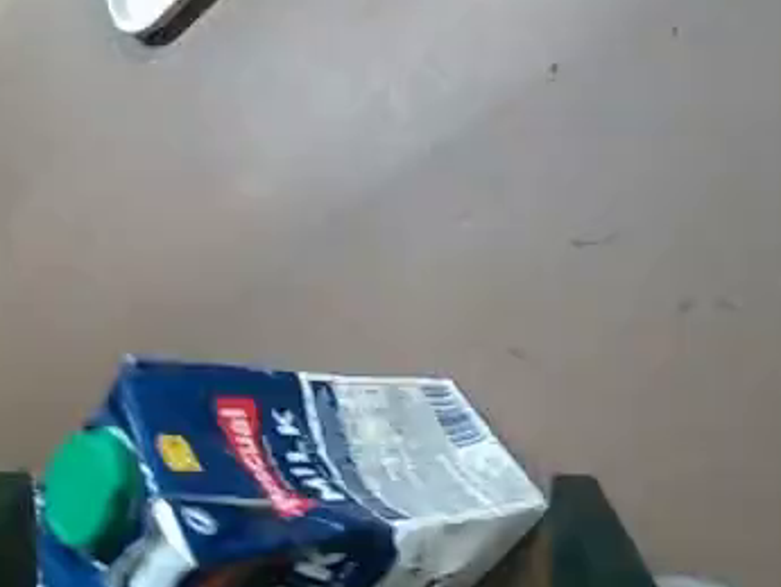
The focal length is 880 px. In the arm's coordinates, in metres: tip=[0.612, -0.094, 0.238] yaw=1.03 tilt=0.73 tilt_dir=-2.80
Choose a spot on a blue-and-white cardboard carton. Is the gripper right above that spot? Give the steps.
Blue-and-white cardboard carton: pixel (302, 499)
Going straight down, the gripper lands at: (672, 472)
Offset right in the image: about -0.067 m
Offset up in the image: about -0.007 m
Image right, in the arm's axes = (cos(yaw), sin(yaw)) = (cos(1.03), sin(1.03)) = (0.515, 0.857)
Image up, in the arm's axes = (-sin(yaw), cos(yaw)) = (-0.857, 0.515)
Move = offset right * image right + offset up * image up = -0.067 * (0.515, 0.857) + (-0.007) * (-0.857, 0.515) = (-0.029, -0.061) m
Goal = tip + move = (0.612, -0.094) + (-0.029, -0.061) = (0.583, -0.155) m
Distance to move = sqrt((-0.029)^2 + (-0.061)^2) = 0.068 m
Lined up (within 0.02 m)? 0.068 >= 0.02, so no
